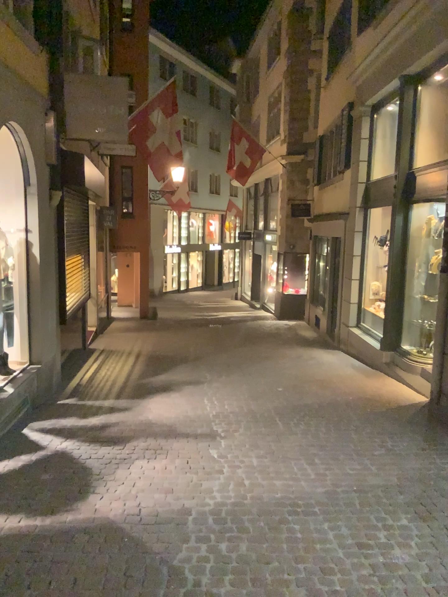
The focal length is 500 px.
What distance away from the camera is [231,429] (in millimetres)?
4855

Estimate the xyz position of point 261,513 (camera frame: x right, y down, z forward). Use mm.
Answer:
(248, 1431, 3219)

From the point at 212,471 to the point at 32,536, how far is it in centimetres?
142

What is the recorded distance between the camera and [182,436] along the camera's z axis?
4.61m

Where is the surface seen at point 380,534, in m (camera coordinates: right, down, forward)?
(0.95, 1.47, 3.02)

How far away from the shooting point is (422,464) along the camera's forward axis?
4.12 m

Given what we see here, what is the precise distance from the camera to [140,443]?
14.4ft

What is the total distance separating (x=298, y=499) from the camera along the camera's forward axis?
11.3 feet

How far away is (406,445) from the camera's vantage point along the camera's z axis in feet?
14.9

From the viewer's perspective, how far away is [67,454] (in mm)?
4059

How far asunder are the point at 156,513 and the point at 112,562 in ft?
1.82

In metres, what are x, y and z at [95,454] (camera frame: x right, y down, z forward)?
(-1.05, 1.34, 4.09)

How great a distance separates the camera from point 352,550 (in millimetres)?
2838

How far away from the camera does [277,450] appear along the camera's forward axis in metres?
4.36
